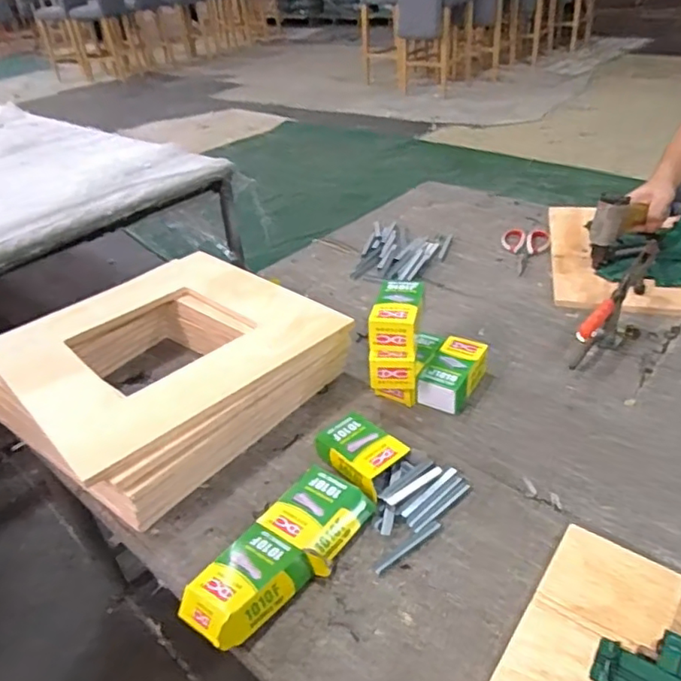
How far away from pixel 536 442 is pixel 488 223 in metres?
0.703

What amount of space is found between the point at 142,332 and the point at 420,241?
63.6 centimetres

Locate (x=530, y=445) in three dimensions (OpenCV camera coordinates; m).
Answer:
(0.258, 0.143, 0.812)

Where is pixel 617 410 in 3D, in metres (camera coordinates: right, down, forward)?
(0.396, 0.101, 0.857)

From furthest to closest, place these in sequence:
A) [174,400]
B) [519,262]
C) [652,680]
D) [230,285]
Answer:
[519,262] → [230,285] → [174,400] → [652,680]

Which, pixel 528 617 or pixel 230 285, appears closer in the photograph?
pixel 528 617

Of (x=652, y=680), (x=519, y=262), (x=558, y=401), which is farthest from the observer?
(x=519, y=262)

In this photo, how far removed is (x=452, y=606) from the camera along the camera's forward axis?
628mm

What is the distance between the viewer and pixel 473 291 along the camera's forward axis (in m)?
1.157

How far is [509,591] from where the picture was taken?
2.084 feet

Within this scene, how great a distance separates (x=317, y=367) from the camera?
0.889m

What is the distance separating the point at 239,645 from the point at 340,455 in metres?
0.261

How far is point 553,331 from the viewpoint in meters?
1.019

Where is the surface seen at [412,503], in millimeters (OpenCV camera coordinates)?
(88, 202, 730)

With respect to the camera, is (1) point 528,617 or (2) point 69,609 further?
(2) point 69,609

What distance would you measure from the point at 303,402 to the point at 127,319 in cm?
33.7

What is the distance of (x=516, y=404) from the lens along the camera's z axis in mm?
884

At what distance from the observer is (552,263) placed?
1209mm

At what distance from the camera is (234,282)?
1.042 meters

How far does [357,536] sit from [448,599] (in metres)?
0.126

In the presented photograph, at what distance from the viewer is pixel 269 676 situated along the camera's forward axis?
0.579 m

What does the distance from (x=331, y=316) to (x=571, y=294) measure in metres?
0.475

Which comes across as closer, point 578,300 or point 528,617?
point 528,617
